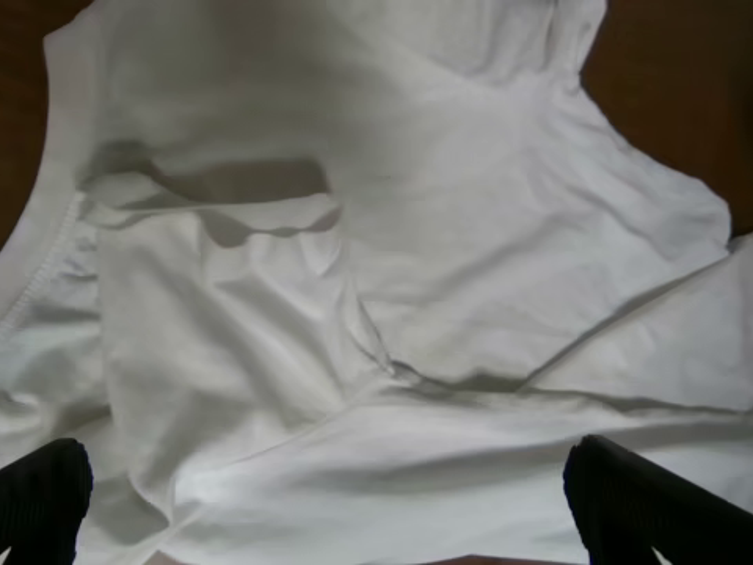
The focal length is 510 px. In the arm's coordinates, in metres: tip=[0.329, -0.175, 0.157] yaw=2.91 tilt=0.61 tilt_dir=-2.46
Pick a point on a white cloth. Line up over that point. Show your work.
White cloth: pixel (355, 280)
Spot straight below the gripper: (197, 360)
Offset right in the image ≈ 0.085 m
Offset up in the image ≈ 0.040 m
Image right, in the arm's axes = (cos(yaw), sin(yaw)) = (cos(2.91), sin(2.91)) = (-0.973, 0.230)
Image up, in the arm's axes = (-sin(yaw), cos(yaw)) = (-0.230, -0.973)
Move = offset right × image right + offset up × image up = 0.085 × (-0.973, 0.230) + 0.040 × (-0.230, -0.973) = (-0.092, -0.019) m
New position = tip + move = (0.329, -0.175) + (-0.092, -0.019) = (0.237, -0.194) m
Distance to move = √((-0.092)² + (-0.019)²) = 0.094 m
Lined up before moving (within 0.02 m)? 0.094 ≥ 0.02, so no
